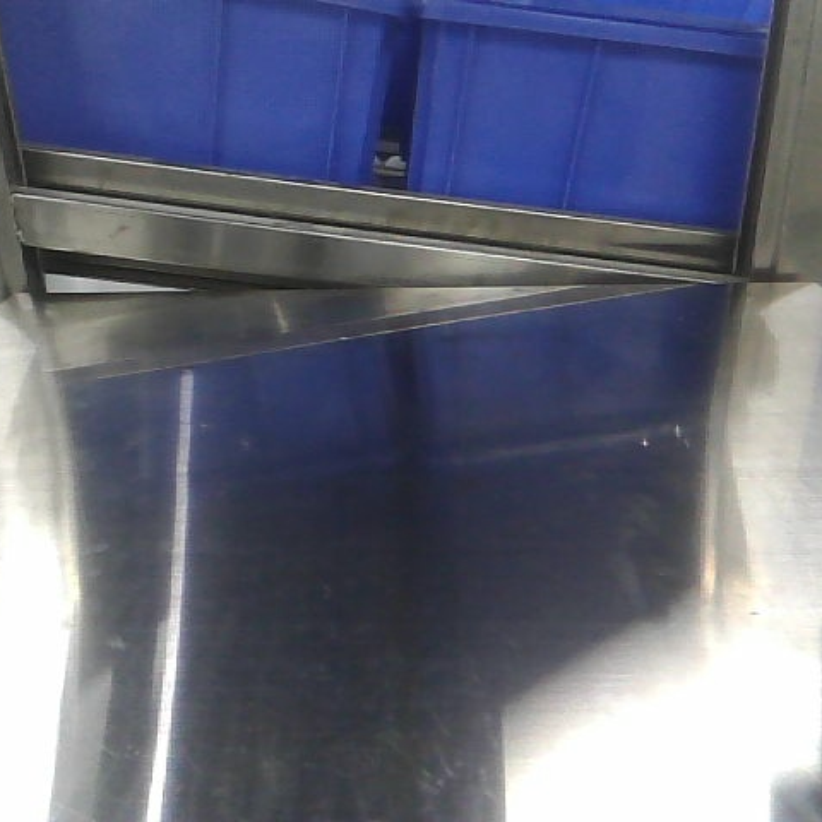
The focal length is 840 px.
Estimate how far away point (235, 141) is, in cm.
72.4
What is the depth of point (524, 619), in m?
0.293
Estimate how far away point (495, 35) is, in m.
0.665
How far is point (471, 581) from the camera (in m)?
0.313
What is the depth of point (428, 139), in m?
0.711
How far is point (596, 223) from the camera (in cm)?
70.1
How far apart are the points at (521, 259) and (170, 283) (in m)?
0.303
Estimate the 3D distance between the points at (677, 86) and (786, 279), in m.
0.180
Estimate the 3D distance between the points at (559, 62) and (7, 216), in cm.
45.0
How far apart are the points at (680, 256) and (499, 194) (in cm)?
15.9
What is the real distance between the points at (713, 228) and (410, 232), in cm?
26.3
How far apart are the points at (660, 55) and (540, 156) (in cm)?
11.8
